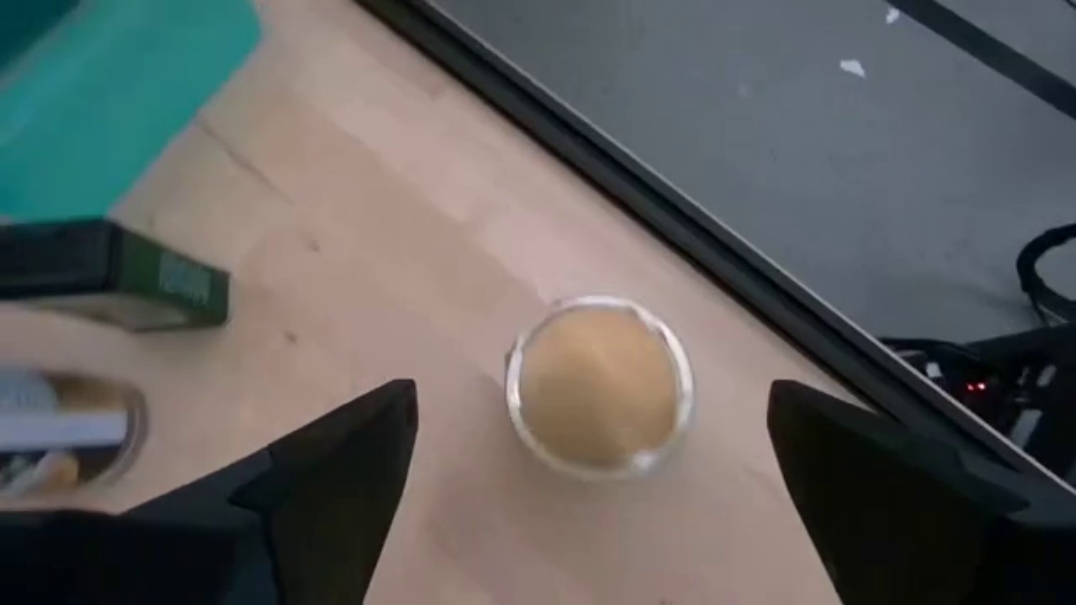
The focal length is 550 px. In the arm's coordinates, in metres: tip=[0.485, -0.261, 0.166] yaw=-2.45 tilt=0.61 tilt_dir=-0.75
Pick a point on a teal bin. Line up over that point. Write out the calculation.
Teal bin: at (113, 76)
Going straight down, the gripper lands at: (593, 411)
Gap right in the image ≈ -0.234 m
Gap up in the image ≈ 0.165 m
Image right, in the arm's axes = (cos(yaw), sin(yaw)) = (cos(-2.45), sin(-2.45)) = (-0.770, -0.638)
Image up, in the arm's axes = (-sin(yaw), cos(yaw)) = (0.638, -0.770)
Move = gap right · image right + gap up · image up = -0.234 · (-0.770, -0.638) + 0.165 · (0.638, -0.770) = (0.285, 0.022) m
New position = tip + move = (0.485, -0.261) + (0.285, 0.022) = (0.770, -0.239) m
Distance to move = √(0.285² + 0.022²) = 0.286 m
Lined up before moving (within 0.02 m)? 0.286 ≥ 0.02, so no
